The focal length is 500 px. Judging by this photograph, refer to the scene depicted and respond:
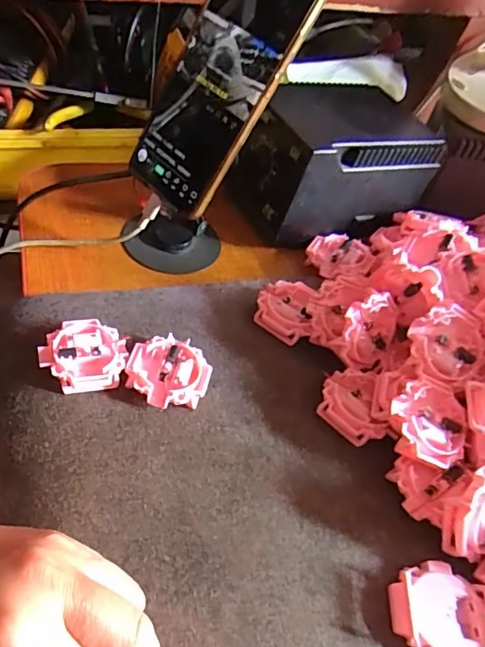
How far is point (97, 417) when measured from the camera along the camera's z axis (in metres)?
0.29

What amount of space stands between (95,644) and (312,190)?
13.68 inches

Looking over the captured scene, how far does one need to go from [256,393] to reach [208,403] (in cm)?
3.5

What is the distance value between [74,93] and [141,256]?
0.22 m

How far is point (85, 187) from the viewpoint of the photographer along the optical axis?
449 mm

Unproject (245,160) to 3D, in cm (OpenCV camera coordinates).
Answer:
(-0.3, -13.6, 46.1)

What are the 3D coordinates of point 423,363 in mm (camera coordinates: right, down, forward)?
(109, 28, 337)

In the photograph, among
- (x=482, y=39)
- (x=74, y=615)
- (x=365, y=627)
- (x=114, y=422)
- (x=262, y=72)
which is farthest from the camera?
(x=482, y=39)

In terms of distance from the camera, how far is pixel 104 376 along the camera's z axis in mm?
300

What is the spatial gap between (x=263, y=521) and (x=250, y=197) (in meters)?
0.29

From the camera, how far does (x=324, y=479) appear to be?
30.7 cm

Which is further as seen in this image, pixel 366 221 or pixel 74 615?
pixel 366 221

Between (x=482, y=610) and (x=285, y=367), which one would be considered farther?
(x=285, y=367)

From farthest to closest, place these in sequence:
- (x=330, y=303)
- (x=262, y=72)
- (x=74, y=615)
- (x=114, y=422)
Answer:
(x=330, y=303) → (x=262, y=72) → (x=114, y=422) → (x=74, y=615)

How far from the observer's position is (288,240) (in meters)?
0.45

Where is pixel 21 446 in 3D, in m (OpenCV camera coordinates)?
(-0.131, 0.073, 0.270)

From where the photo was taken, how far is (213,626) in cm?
23.2

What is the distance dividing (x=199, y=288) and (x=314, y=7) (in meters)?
0.18

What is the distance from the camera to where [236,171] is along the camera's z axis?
472 mm

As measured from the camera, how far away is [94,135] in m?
0.50

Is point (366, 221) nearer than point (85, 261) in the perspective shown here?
No

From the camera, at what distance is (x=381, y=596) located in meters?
0.27

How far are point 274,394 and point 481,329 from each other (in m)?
0.14
